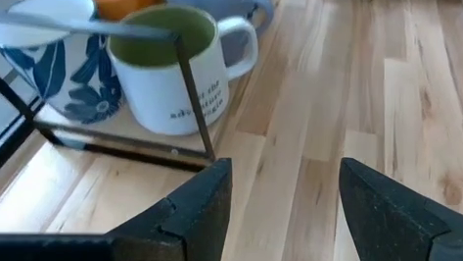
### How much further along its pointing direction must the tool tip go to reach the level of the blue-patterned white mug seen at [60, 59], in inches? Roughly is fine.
6

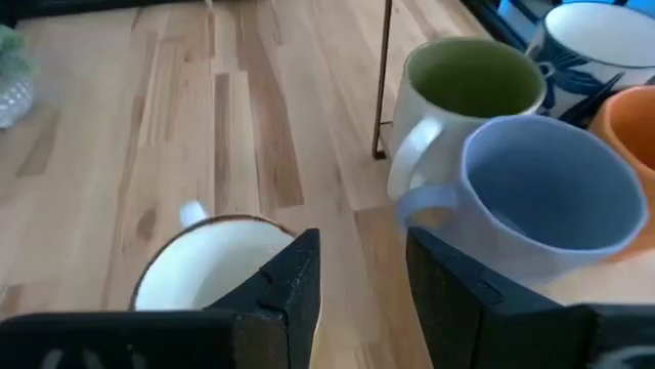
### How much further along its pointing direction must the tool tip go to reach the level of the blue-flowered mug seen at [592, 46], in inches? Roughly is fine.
6

